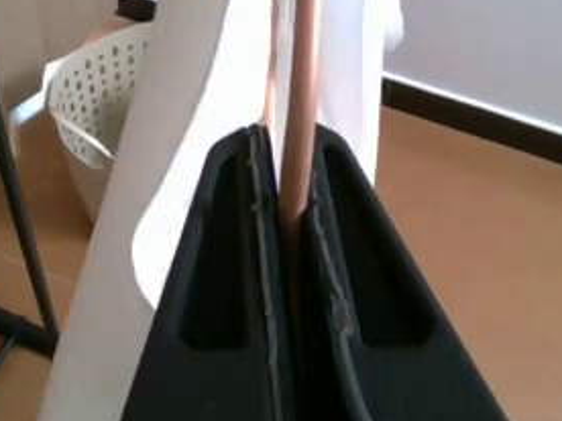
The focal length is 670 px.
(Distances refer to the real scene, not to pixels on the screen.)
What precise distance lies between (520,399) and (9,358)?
95.5 cm

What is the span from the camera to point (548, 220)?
1.55 metres

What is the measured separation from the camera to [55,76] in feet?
4.07

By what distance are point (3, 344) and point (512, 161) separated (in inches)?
48.07

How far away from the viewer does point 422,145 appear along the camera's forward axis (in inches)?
66.07

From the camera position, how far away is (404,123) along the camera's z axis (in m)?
1.72

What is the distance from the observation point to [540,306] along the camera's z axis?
1422 millimetres

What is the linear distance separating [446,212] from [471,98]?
276 mm

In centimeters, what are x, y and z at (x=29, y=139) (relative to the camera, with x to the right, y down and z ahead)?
(-59.5, -16.8, 150.9)

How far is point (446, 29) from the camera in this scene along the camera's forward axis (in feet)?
4.80

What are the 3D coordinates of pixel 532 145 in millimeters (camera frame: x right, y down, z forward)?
(588, -156, 1615)

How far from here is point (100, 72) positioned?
52.53 inches

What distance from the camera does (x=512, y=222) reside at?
154.6 cm

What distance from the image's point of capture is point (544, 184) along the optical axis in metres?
1.62

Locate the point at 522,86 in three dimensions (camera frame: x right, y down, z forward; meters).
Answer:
(0.529, -0.278, 1.506)

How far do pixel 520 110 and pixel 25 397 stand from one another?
1.22 m
